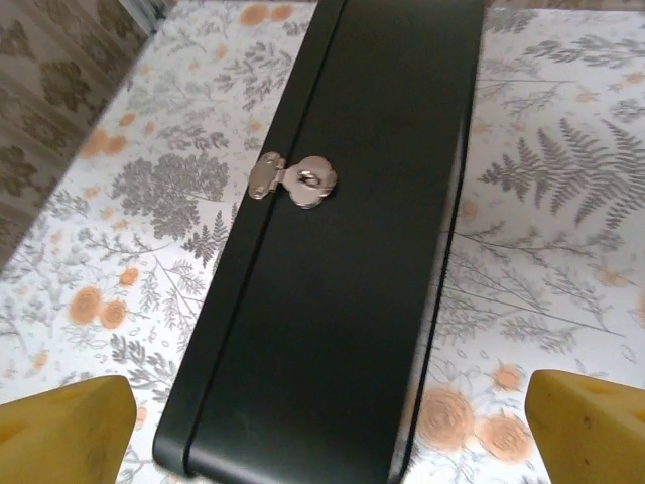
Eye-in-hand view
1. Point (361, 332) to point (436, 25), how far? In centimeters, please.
It comes to 14.8 centimetres.
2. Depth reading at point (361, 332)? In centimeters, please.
13.7 centimetres, roughly.
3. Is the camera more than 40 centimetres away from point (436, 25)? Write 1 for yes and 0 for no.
0
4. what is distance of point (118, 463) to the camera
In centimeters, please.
I'd say 8.8 centimetres.
